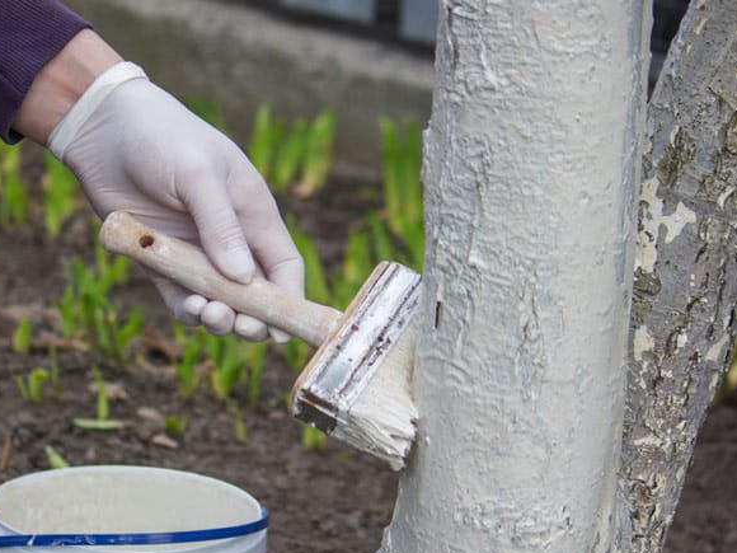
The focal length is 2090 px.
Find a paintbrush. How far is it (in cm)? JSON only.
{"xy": [342, 341], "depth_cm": 114.4}
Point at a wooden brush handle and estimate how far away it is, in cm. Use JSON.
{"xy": [215, 282], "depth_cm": 121.4}
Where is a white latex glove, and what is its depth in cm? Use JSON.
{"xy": [178, 190], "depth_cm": 125.1}
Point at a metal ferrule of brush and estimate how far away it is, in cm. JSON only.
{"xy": [357, 347], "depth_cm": 114.2}
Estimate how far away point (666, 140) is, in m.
1.205
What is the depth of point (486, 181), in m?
1.077
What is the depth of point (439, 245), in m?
1.105
